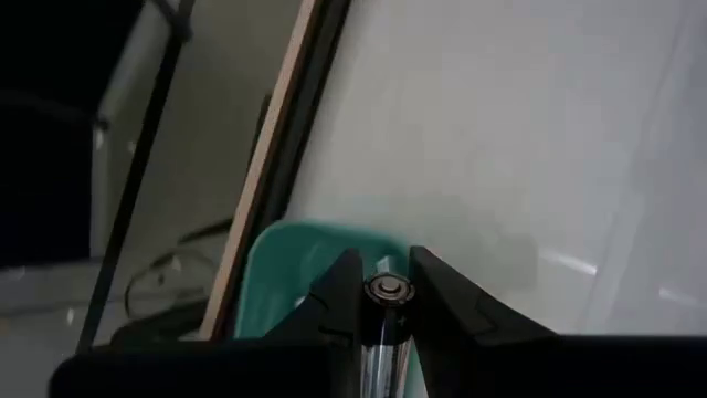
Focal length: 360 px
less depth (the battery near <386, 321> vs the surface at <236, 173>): the battery near <386, 321>
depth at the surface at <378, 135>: 261 mm
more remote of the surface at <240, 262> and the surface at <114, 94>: the surface at <114, 94>
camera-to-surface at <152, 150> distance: 1359 mm
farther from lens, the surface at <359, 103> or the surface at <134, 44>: the surface at <134, 44>
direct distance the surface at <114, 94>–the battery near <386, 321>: 1543 mm
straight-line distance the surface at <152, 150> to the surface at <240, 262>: 1304 mm
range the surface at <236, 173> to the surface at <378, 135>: 1061 mm
